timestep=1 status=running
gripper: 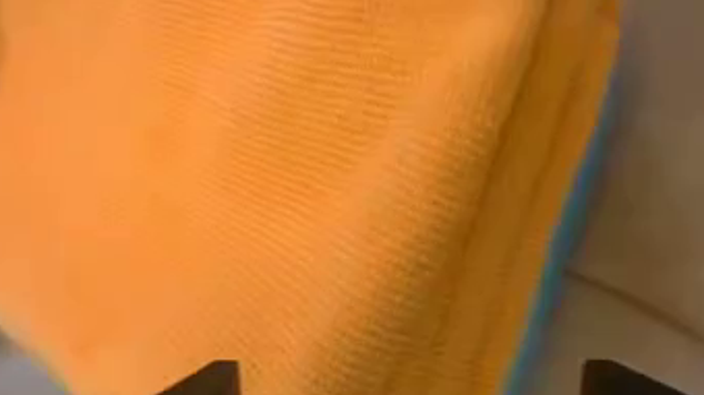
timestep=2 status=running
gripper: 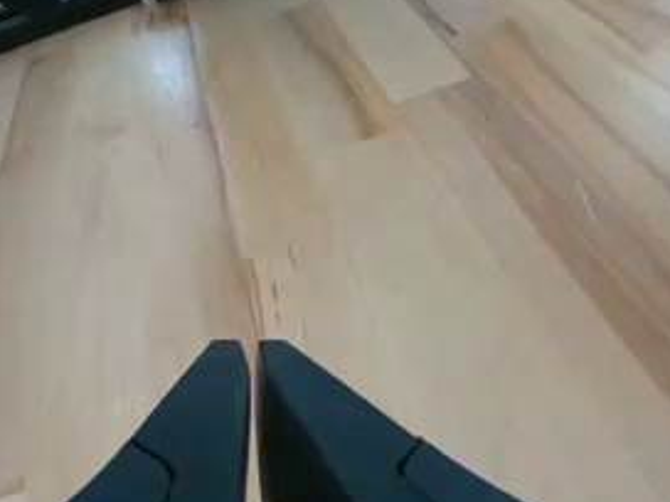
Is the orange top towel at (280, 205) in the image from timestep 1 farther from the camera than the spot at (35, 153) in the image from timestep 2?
no
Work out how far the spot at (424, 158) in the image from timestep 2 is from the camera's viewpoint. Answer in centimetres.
37cm
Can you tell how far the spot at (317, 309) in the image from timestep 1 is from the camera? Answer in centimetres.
13cm
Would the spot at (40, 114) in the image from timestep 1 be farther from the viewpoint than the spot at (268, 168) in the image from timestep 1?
yes
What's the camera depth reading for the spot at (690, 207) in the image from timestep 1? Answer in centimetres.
16cm
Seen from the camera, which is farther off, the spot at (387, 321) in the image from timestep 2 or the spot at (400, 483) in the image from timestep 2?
the spot at (387, 321) in the image from timestep 2
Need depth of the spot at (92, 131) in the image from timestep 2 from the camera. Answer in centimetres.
48cm
